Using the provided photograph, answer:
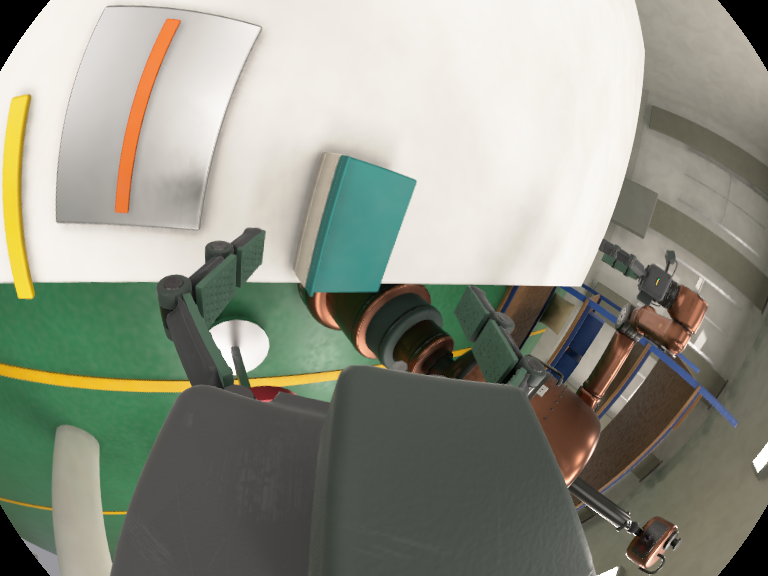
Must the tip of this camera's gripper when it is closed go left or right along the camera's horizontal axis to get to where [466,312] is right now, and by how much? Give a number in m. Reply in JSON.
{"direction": "right", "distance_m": 0.067}

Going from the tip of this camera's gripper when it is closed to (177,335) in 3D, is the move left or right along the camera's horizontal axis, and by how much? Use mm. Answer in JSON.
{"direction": "left", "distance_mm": 62}

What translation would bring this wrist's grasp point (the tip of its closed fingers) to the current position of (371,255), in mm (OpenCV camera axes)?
(-3, -28, 136)

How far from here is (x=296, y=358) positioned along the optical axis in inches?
58.42

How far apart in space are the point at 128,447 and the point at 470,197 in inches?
91.71

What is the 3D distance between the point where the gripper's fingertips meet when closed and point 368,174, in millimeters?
131

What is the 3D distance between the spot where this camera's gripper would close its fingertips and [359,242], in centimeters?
12.4

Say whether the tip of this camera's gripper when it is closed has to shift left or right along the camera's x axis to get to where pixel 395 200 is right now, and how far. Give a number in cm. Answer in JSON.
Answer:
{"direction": "right", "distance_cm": 2.4}

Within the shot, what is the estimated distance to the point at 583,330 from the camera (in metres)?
2.641

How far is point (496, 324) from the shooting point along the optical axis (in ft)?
0.464

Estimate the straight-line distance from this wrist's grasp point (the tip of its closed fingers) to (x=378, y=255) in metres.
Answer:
0.145

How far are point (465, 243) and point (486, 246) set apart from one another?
86 mm

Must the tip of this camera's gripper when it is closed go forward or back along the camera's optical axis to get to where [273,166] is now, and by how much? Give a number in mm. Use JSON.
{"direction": "forward", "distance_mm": 73}

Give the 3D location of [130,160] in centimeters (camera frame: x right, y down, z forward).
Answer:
(-22.8, -11.5, 14.0)

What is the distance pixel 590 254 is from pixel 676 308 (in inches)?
59.94

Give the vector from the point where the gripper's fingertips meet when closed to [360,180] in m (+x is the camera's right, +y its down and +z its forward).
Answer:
(-0.012, -0.098, 0.077)

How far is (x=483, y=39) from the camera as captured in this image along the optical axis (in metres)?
0.274

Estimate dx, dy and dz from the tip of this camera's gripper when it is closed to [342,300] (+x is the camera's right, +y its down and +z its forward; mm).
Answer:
(-149, 58, 849)

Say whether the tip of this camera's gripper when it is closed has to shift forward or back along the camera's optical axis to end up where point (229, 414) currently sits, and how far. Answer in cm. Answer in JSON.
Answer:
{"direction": "back", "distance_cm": 13.3}

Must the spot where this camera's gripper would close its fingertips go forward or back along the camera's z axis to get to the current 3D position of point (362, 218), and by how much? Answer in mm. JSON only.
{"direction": "forward", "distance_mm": 103}
